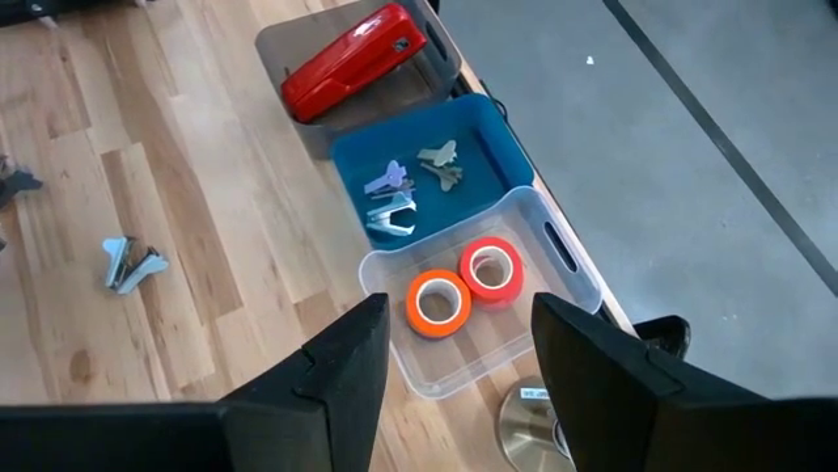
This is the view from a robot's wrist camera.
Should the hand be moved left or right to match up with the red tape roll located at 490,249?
right
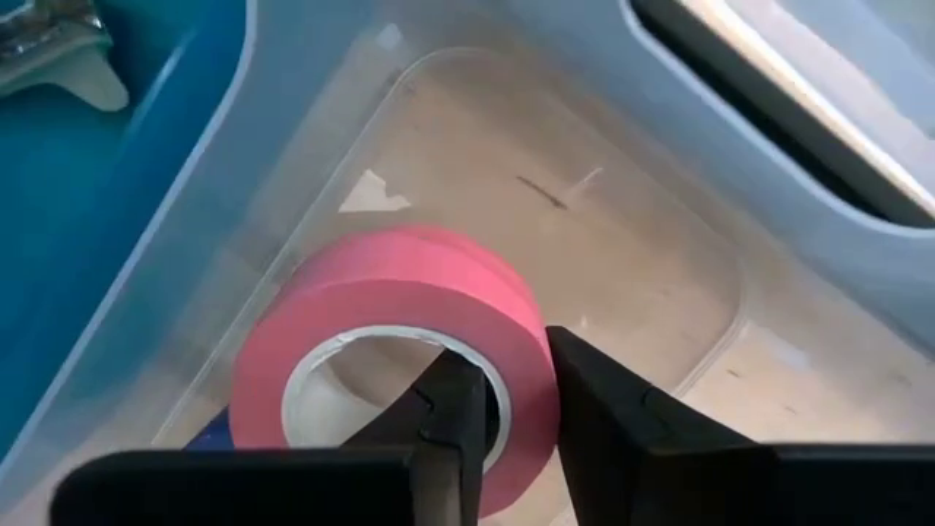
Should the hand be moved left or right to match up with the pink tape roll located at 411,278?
left
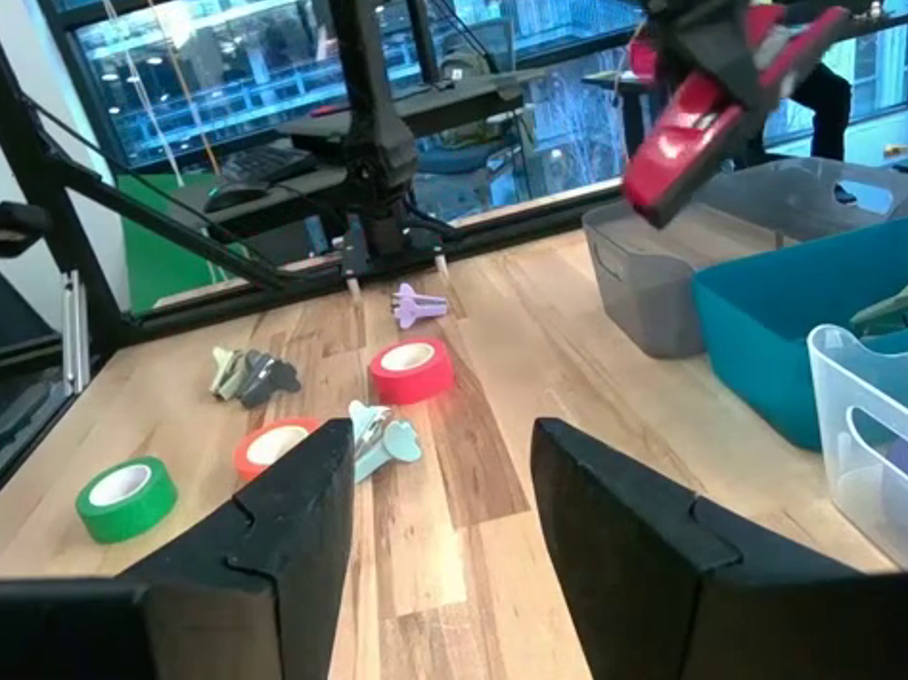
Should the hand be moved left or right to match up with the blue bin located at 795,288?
right
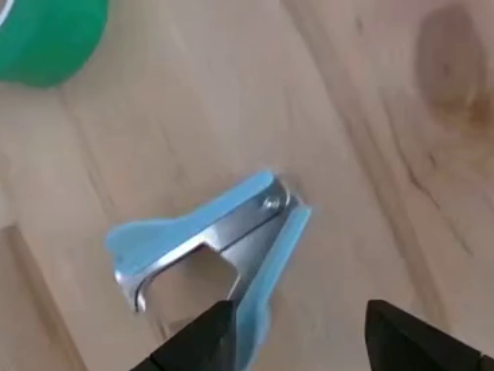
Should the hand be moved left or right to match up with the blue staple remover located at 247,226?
left
